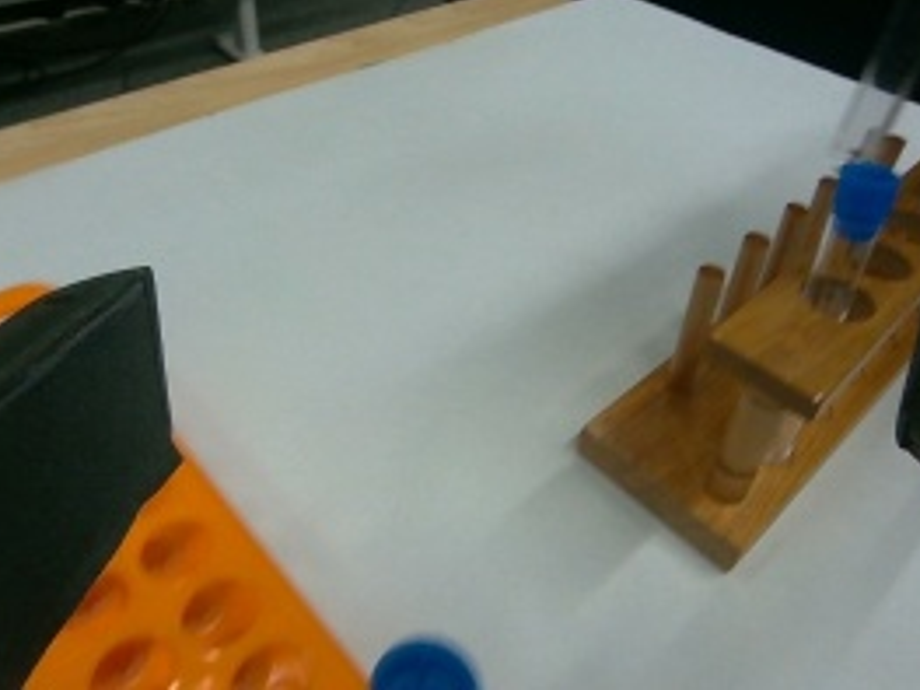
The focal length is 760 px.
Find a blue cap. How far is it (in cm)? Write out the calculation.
Position in the image: (865, 194)
Edges: (856, 240), (873, 162)
Size in pixels = √((873 − 856)² + (240 − 162)²) = 80 px
Actual size ≈ 2.3 cm
Depth = focal length × actual size ÷ size in pixels = 760 × 2.3 ÷ 80 = 21.8 cm
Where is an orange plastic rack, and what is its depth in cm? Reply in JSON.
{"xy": [197, 618], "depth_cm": 18.8}
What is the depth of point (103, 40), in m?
2.026
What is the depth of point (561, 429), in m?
0.298
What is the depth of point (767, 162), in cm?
47.1
